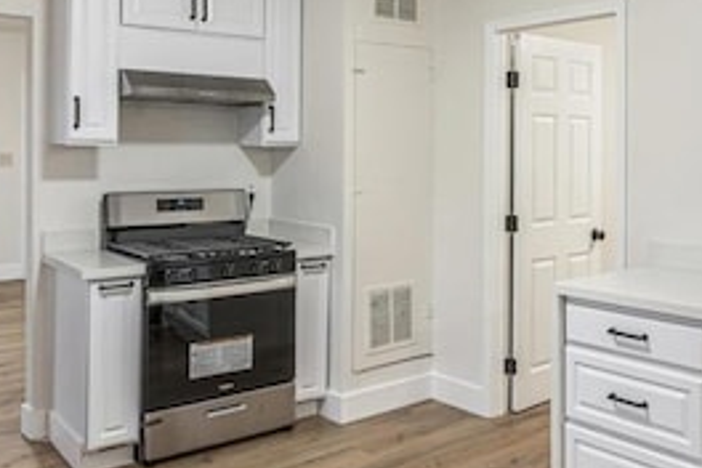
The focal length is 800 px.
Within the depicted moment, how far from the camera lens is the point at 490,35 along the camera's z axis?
13.1 feet

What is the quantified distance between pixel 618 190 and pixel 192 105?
226 centimetres

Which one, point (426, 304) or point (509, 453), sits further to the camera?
point (426, 304)

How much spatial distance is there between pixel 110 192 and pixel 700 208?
9.13 feet

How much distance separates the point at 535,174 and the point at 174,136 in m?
1.93

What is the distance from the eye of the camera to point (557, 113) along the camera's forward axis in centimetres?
425

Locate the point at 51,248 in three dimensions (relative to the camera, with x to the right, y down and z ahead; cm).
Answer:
(-141, 5, 398)

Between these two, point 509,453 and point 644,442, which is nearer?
point 644,442

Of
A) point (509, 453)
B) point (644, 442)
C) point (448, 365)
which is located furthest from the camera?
point (448, 365)

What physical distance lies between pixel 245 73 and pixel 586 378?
92.8 inches

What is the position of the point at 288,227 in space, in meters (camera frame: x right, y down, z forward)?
(-0.33, -0.05, 4.50)

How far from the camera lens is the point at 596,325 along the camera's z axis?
9.15 feet

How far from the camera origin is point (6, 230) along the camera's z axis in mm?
8268

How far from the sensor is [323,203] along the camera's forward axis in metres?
4.25

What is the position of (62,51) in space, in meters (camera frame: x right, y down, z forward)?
(-1.30, -0.84, 3.70)

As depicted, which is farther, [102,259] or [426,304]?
[426,304]

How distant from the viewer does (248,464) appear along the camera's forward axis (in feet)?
12.2

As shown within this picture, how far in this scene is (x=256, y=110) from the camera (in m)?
4.33

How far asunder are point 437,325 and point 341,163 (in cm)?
110

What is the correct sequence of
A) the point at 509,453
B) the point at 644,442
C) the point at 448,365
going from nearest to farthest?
the point at 644,442
the point at 509,453
the point at 448,365

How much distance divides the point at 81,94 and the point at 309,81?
1.18m

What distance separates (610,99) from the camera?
180 inches

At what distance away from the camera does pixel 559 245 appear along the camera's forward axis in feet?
14.2
